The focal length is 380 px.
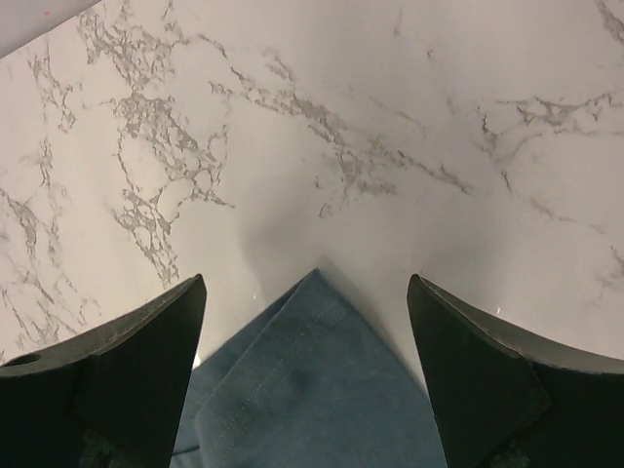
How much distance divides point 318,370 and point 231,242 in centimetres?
7.0

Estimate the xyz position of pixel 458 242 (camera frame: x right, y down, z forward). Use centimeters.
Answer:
(5.8, 0.3, 14.9)

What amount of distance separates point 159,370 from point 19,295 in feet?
0.559

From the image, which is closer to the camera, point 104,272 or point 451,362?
point 451,362

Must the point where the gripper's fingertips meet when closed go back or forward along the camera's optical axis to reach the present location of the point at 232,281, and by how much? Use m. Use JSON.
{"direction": "forward", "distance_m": 0.030}

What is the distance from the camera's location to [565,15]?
13.0 cm

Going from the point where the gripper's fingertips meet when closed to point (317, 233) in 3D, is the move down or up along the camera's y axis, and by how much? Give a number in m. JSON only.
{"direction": "up", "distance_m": 0.021}

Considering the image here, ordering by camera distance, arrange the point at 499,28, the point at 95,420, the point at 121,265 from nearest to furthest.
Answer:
the point at 95,420
the point at 499,28
the point at 121,265

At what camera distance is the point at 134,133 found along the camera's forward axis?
0.601 feet

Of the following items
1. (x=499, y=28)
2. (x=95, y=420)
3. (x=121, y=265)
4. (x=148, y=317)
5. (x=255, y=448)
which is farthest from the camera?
(x=121, y=265)

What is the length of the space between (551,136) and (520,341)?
88 mm

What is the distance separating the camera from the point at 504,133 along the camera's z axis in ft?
0.458

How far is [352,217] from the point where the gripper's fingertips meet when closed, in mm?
36

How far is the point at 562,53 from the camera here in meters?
0.132

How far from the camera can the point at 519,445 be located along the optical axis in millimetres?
73

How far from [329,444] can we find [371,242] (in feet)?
0.311

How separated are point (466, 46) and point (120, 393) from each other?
0.155 metres

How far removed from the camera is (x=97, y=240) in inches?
7.79

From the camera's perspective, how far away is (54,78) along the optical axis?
192 mm

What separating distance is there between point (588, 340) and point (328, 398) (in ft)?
0.348

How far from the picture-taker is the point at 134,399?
91 mm

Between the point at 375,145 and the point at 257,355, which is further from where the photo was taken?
the point at 257,355

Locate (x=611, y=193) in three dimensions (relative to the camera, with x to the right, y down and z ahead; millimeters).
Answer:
(106, -15, 133)

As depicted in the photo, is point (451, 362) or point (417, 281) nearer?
point (451, 362)

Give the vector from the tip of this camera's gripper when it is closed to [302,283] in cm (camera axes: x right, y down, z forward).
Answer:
(-0.1, 0.0, 1.7)

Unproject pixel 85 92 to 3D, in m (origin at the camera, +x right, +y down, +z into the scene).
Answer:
(-0.112, -0.071, 0.188)

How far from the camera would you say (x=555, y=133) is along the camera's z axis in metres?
0.135
